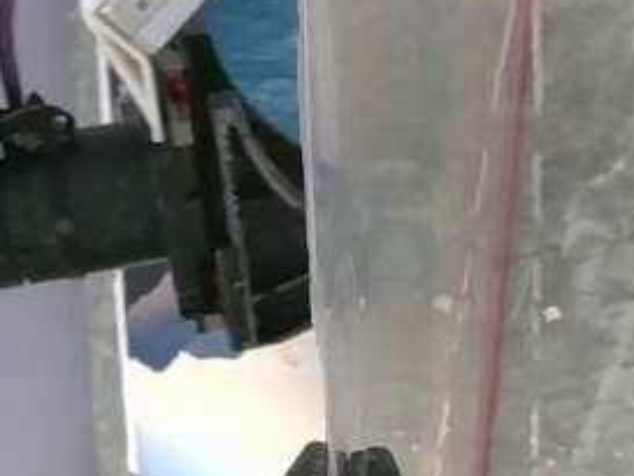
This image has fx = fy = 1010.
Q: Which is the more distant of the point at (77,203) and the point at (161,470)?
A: The point at (161,470)
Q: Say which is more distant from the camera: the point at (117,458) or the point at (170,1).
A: The point at (117,458)
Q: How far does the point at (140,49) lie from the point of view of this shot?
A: 35.9 cm
